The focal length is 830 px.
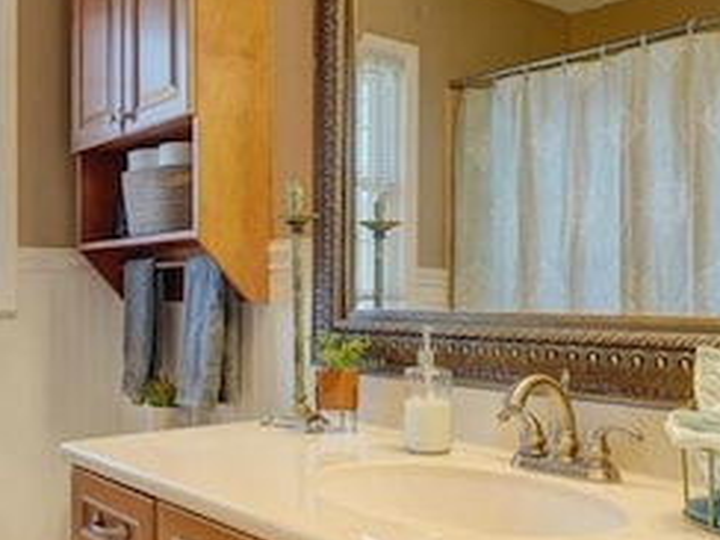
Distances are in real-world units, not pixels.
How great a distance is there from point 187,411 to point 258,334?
0.37 metres

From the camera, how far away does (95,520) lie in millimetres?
1435

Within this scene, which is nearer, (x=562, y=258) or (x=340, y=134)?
(x=562, y=258)

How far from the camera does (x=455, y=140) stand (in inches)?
64.7

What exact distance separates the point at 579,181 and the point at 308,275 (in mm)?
653

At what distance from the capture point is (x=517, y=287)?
155 centimetres

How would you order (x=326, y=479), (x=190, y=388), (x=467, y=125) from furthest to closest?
1. (x=190, y=388)
2. (x=467, y=125)
3. (x=326, y=479)

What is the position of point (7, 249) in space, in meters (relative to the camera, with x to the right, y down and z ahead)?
(-1.02, -0.06, 2.24)

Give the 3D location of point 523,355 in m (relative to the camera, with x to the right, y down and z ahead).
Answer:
(0.26, 0.15, 1.51)

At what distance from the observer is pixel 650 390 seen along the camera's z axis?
136 cm

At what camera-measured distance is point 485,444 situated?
1.56 metres

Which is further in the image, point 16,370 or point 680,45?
point 16,370

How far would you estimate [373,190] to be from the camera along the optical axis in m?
1.79

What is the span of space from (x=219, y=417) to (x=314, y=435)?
541 mm

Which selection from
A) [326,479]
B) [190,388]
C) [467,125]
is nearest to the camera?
[326,479]

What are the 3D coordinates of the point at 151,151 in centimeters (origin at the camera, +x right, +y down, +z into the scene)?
(-56, -31, 215)

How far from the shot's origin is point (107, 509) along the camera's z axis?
1.39m

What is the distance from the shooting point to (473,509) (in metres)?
1.39

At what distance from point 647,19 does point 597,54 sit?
0.28ft

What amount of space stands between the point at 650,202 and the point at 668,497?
0.44 metres

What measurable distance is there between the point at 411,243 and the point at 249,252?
0.43 m

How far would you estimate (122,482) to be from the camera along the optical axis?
135 centimetres
